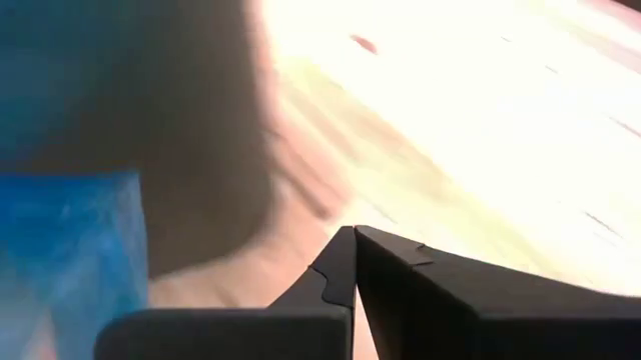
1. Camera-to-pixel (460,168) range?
22.3 centimeters.
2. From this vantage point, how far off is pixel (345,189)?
21.8 centimeters.
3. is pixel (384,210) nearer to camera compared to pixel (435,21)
Yes.
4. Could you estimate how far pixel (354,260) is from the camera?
7.9 centimeters.
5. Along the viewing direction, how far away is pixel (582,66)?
27.0 centimeters.
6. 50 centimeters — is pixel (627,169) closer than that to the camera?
Yes.
